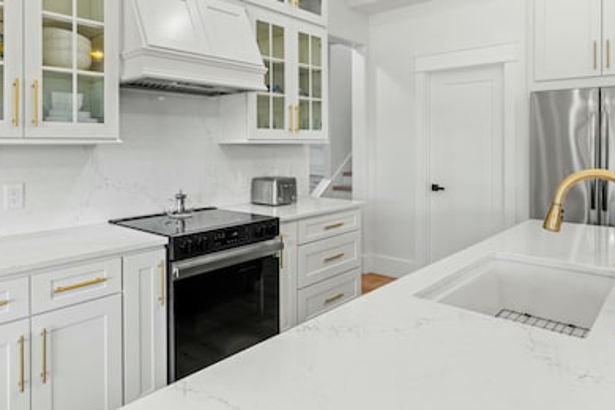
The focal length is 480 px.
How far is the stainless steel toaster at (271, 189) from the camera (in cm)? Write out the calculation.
Edge pixels: (250, 191), (297, 191)
Actual size ≈ 34.5 cm
Size in the image = 297 − 250 = 47 px
Depth = focal length × actual size ÷ size in the image = 480 × 34.5 ÷ 47 = 352.3 cm
